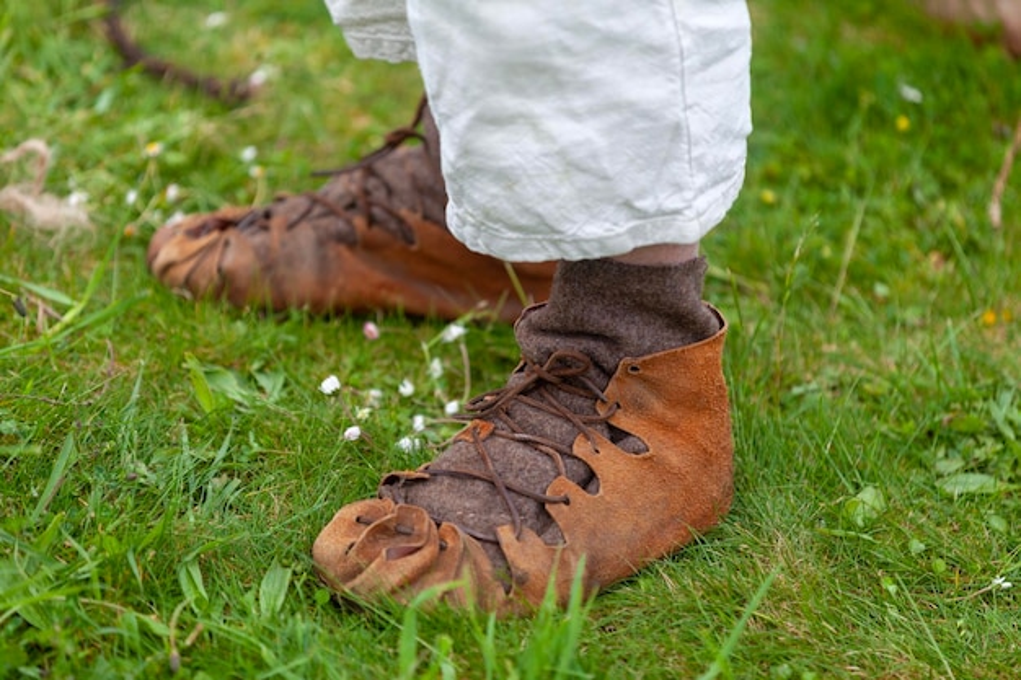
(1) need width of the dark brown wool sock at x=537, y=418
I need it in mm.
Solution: 99 millimeters
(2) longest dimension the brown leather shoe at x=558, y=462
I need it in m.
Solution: 0.266 meters
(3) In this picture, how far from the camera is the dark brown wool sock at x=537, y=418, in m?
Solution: 1.121 meters
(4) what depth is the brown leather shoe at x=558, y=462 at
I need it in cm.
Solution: 109.5 centimeters
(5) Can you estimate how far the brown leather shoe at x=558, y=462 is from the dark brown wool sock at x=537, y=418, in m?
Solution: 0.038 meters
